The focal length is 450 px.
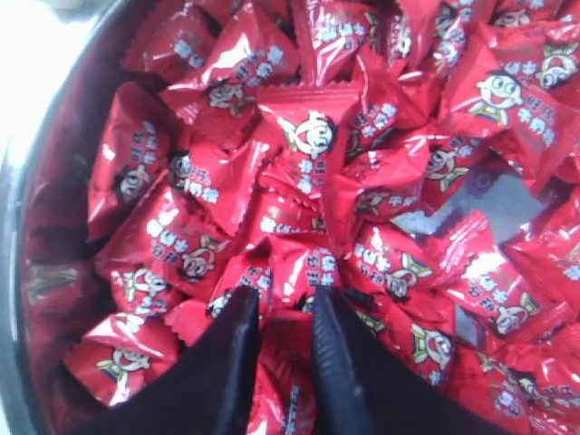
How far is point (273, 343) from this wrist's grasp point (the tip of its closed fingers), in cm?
2.0

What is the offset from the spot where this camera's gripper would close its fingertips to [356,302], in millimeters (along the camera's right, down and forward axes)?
(22, 1, 22)

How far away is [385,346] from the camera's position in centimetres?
8.7

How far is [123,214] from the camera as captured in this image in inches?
5.23

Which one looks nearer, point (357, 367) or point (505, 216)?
point (357, 367)

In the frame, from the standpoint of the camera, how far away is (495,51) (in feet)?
0.432

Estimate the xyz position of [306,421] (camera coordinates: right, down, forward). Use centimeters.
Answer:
(0.5, 6.7, 13.6)

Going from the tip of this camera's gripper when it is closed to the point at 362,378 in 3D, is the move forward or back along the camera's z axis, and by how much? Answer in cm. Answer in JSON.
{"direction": "back", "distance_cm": 4.5}

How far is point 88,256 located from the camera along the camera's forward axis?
14.2 centimetres

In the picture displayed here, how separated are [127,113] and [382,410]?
0.337 feet

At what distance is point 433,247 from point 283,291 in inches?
1.93

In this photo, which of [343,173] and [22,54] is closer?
[343,173]

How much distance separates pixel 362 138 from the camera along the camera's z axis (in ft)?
0.451

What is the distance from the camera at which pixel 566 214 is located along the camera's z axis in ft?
0.472

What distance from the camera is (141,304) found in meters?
0.134

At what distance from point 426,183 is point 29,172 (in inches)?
4.57

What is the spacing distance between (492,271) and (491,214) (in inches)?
0.99

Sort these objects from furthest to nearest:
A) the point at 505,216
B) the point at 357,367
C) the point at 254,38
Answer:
the point at 505,216 → the point at 254,38 → the point at 357,367

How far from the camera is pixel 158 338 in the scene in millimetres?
131

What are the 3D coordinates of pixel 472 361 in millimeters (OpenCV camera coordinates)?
(56, 50, 138)

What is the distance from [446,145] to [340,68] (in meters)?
0.040

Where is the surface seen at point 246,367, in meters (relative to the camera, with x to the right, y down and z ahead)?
(-0.009, 0.035, 0.093)

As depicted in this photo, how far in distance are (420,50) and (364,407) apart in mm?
91

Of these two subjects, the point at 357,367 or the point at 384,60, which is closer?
the point at 357,367

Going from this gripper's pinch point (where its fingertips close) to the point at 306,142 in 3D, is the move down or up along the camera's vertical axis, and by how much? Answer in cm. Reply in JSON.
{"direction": "up", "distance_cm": 4.8}

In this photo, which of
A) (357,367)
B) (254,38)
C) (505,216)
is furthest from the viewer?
(505,216)

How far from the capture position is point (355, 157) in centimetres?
13.8
